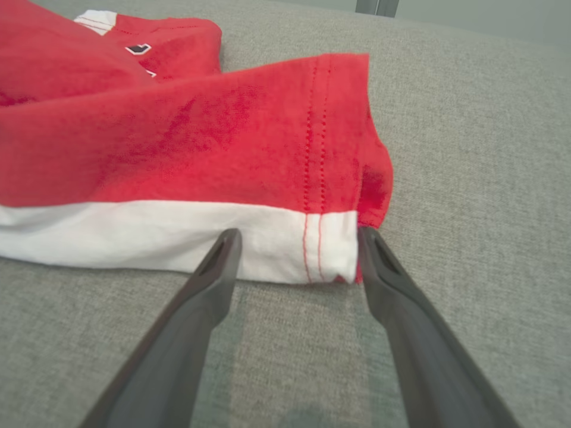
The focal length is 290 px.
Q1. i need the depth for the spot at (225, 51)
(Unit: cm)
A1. ~20.9 cm.

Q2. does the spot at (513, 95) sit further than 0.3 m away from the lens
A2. Nope.

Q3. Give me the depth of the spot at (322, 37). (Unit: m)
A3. ~0.228 m.

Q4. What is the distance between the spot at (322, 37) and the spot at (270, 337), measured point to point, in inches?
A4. ~8.8 in.

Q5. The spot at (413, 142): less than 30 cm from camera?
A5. Yep.

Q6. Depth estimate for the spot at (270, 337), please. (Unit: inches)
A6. ~4.2 in.

